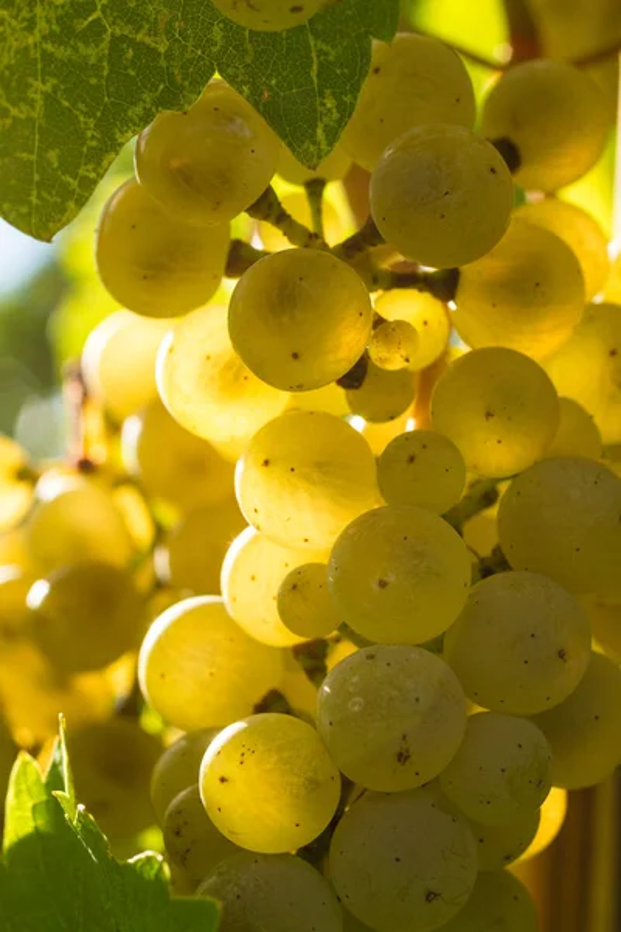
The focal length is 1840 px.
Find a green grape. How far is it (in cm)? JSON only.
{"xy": [392, 716], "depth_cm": 16.9}
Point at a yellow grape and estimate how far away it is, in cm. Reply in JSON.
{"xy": [204, 665], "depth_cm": 19.4}
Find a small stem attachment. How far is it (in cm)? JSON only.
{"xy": [283, 221], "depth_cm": 18.9}
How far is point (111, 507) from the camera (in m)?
0.230
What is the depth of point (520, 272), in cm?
19.2
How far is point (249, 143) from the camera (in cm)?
18.2
